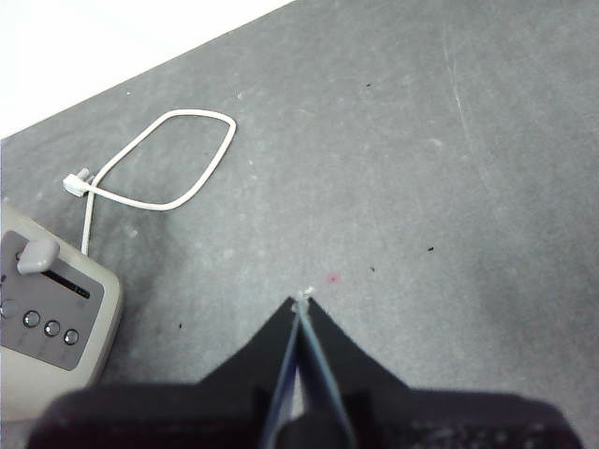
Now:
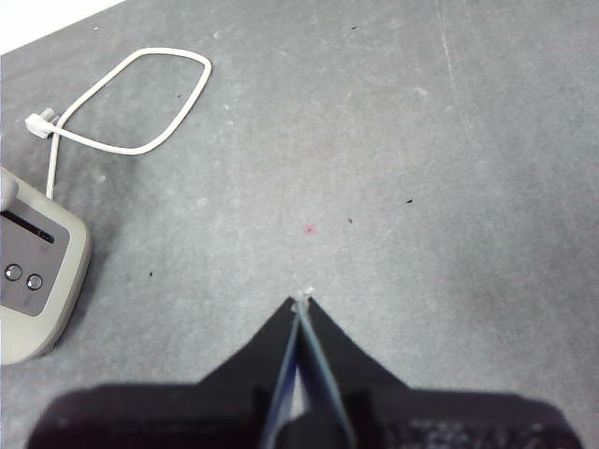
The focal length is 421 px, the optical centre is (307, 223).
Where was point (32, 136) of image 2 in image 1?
[69, 194]
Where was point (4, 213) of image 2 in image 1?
[46, 273]
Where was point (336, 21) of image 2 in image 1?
[351, 80]
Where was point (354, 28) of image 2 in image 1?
[369, 85]
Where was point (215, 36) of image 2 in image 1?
[239, 96]
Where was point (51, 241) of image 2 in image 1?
[87, 297]
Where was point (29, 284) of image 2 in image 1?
[66, 339]
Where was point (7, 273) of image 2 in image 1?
[47, 329]
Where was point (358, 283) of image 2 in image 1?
[384, 333]
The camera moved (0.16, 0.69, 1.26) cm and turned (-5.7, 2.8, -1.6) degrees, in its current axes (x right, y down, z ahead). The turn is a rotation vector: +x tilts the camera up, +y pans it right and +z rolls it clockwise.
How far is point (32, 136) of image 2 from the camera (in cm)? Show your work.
Match in image 1: (69, 194)
Lens distortion: small
With the camera's turn undone = (69, 194) rotated by (5.7, -2.8, 1.6) degrees = (39, 143)
Disparity in x = 39 - 32 = 7 px, too small to triangulate
Depth by eye ≈ 57.0 cm
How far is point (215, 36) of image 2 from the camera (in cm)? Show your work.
Match in image 1: (239, 96)
Lens distortion: small
With the camera's turn undone = (239, 96) rotated by (5.7, -2.8, 1.6) degrees = (219, 45)
Disparity in y = 45 - 36 = 9 px, too small to triangulate
Depth by eye ≈ 55.7 cm
